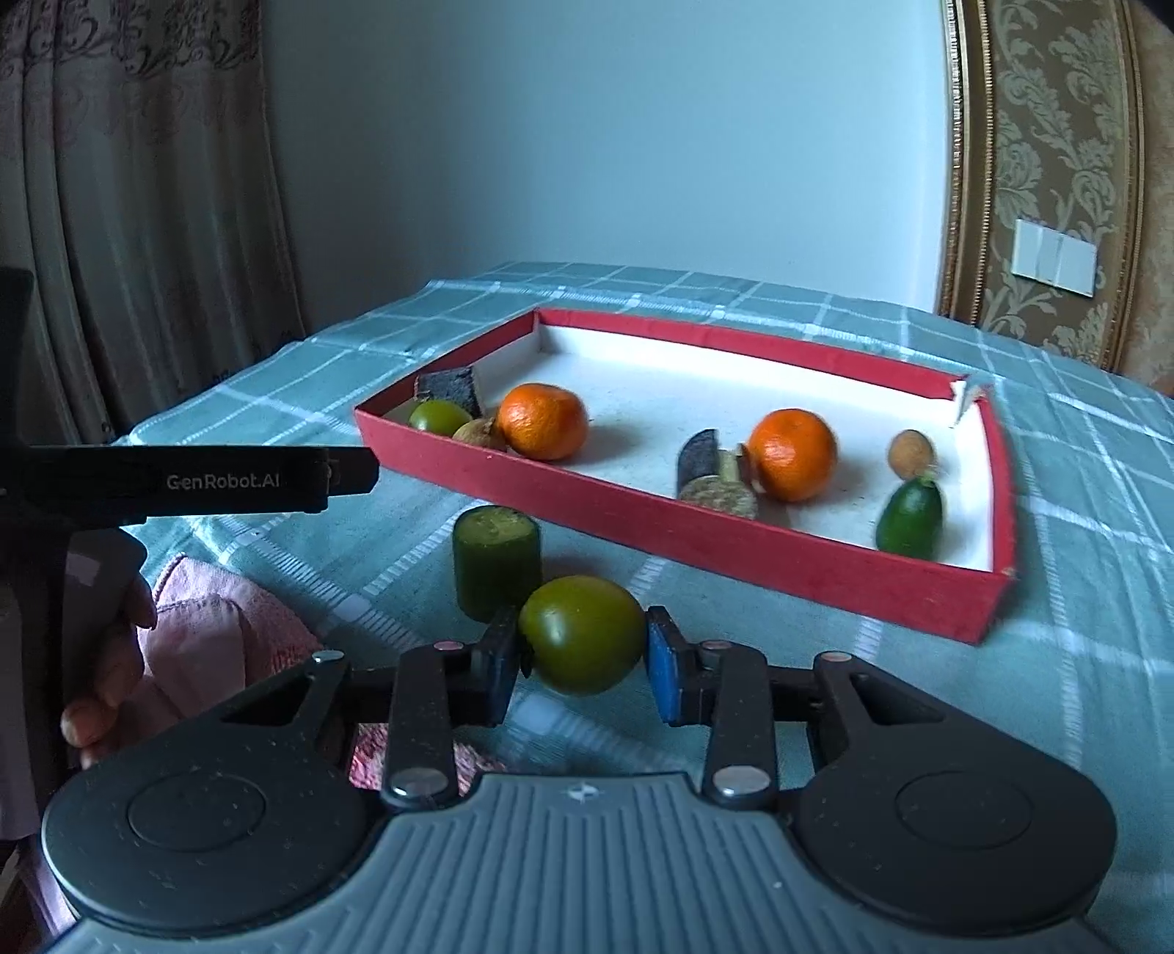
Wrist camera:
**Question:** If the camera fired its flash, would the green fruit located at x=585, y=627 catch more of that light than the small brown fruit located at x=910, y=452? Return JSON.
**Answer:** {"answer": "yes"}

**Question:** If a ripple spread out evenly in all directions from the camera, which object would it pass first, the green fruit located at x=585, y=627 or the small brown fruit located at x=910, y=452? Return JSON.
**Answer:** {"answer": "the green fruit"}

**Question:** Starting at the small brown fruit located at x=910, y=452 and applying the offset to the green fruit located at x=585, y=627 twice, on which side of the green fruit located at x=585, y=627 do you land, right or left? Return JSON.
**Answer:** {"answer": "left"}

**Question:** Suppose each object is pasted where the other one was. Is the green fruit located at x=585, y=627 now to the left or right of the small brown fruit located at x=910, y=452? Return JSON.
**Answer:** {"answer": "right"}

